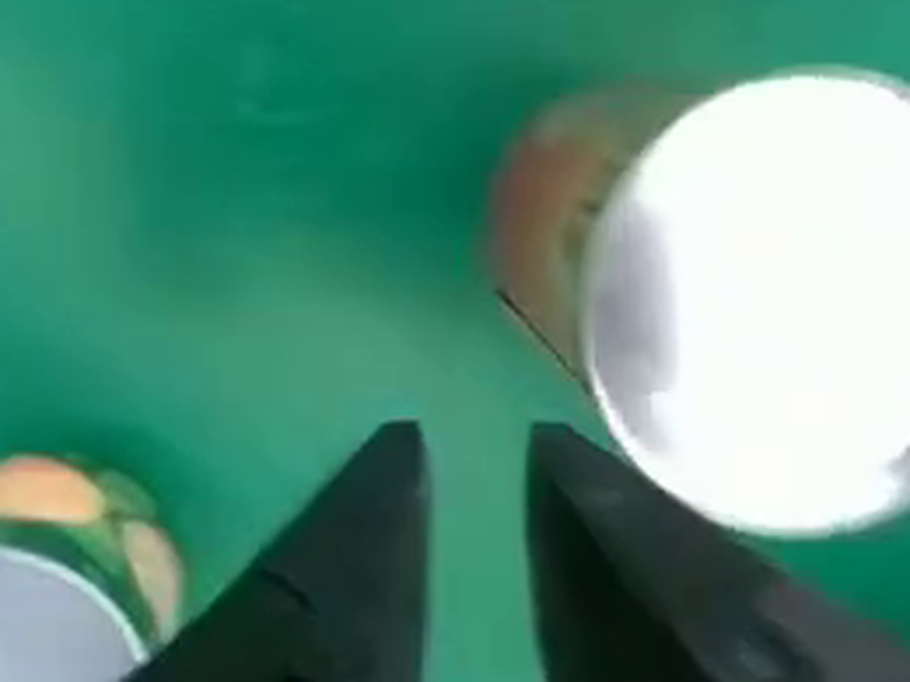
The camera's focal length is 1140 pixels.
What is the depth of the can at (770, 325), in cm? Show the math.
Physical size ≈ 6.7 cm
Edge pixels: (745, 84), (793, 532)
Size in pixels = √((793 - 745)² + (532 - 84)²) = 451 px
Depth = focal length · physical size / size in pixels = 1140 · 6.7 / 451 = 16.9 cm
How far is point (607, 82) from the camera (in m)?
0.263
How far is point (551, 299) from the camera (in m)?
0.187
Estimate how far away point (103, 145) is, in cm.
26.4
